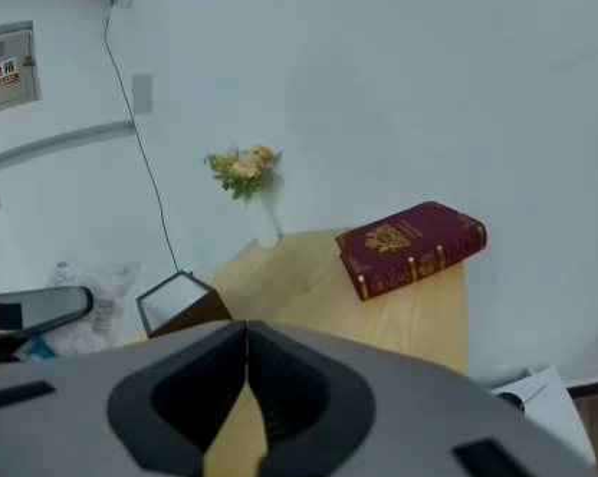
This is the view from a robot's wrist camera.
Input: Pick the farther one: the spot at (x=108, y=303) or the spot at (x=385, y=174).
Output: the spot at (x=385, y=174)
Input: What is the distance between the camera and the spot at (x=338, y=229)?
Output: 60.9 cm
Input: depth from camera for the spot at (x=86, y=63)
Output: 50.6 cm
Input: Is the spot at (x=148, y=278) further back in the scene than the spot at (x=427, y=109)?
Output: yes
